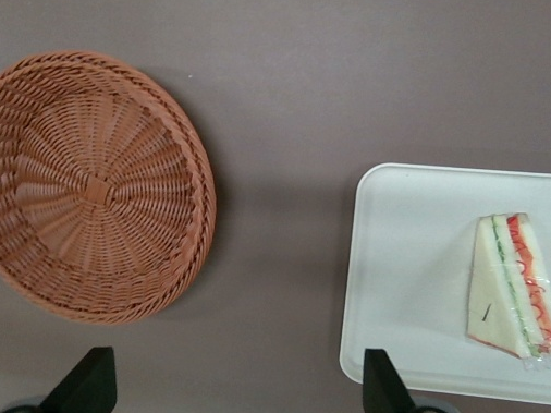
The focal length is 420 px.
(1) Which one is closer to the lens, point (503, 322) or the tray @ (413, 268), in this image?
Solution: point (503, 322)
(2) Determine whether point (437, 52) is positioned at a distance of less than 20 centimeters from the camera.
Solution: Nope.
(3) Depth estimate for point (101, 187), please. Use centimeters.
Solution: 48
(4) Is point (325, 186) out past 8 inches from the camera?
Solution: Yep.
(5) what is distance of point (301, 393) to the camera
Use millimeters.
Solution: 525
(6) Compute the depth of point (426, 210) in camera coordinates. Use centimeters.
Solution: 46
